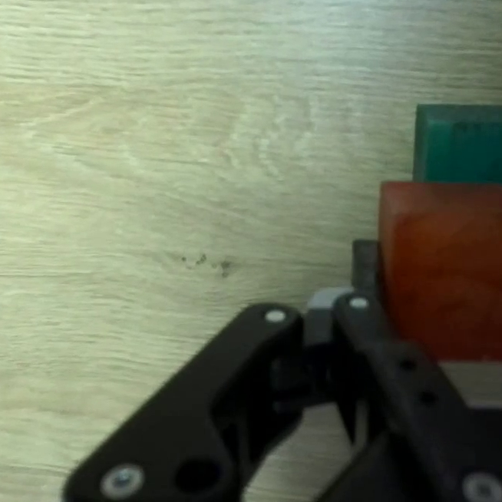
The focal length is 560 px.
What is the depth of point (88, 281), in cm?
24.3
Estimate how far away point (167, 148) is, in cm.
22.3
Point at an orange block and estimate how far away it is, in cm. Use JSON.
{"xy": [465, 232], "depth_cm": 13.4}
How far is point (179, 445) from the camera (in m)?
0.084
